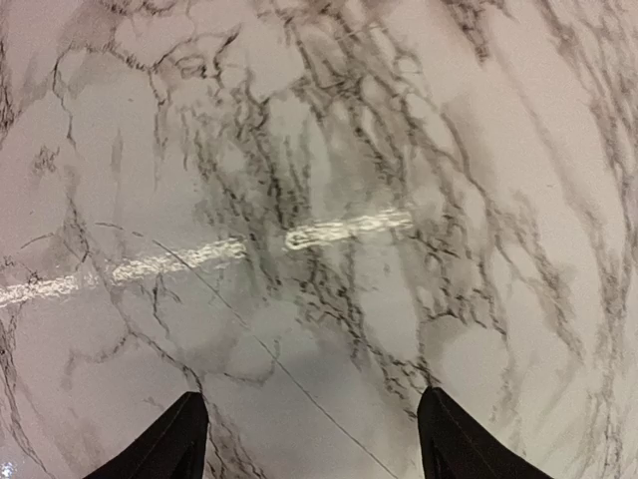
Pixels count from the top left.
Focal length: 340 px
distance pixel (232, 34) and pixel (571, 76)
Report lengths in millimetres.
Best guess: 220 mm.

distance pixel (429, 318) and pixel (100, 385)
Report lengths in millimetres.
Best guess: 162 mm.

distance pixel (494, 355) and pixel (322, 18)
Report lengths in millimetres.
Best guess: 197 mm.

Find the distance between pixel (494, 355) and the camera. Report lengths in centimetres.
Around 16 cm.

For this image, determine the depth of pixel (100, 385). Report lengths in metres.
The depth is 0.13 m.

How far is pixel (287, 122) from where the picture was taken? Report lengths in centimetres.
The camera is 15 cm from pixel (287, 122).

